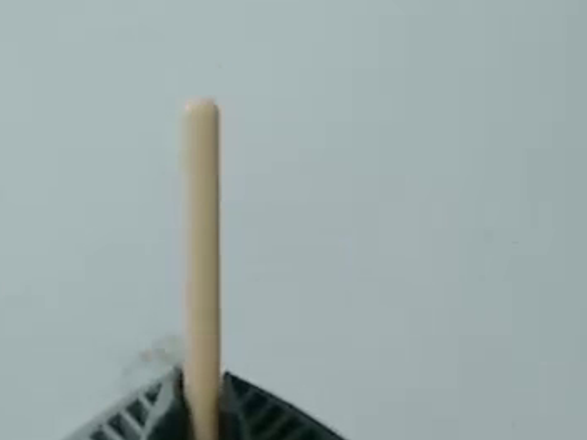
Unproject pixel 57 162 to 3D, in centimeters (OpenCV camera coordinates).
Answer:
(-11.5, -2.8, 36.6)

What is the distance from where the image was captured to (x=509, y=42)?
359 millimetres

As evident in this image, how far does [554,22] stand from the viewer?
35.8cm

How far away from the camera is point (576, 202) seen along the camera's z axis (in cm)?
36.7

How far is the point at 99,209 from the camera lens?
1.217 feet

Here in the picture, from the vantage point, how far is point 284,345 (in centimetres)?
38.4

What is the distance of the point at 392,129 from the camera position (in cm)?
36.2

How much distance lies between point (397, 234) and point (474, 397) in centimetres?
9.6

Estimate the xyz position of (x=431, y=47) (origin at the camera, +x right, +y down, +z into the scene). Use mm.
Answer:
(64, -80, 359)

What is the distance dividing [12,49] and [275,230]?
0.152 metres

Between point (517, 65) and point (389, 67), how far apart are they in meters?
0.059

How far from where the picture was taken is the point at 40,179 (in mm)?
368

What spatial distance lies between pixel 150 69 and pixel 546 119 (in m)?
0.187

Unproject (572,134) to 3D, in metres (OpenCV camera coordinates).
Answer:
(0.130, -0.040, 0.364)

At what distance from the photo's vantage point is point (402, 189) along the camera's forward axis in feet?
1.200

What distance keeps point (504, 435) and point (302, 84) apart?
20.7 centimetres

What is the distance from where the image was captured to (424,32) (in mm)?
358

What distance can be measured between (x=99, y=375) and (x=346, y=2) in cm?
22.3
